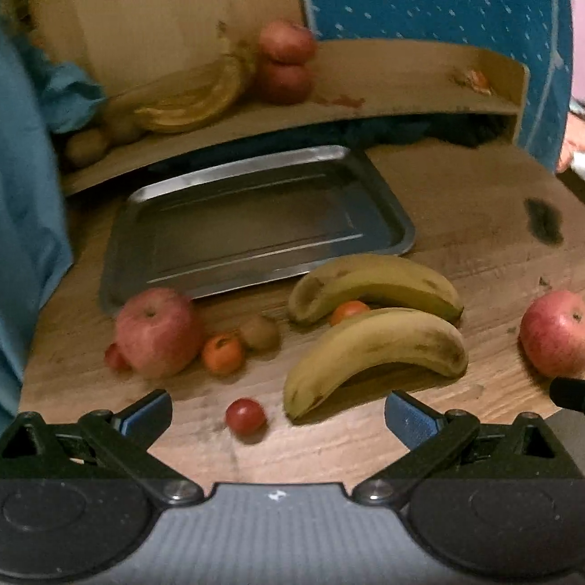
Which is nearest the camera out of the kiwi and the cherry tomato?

Between the cherry tomato and the kiwi, the nearer to the camera turns out to be the cherry tomato.

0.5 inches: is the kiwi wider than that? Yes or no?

Yes.

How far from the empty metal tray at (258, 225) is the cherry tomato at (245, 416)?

Going straight from the cherry tomato to the empty metal tray covers 7.7 inches.

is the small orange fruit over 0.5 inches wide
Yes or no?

Yes.

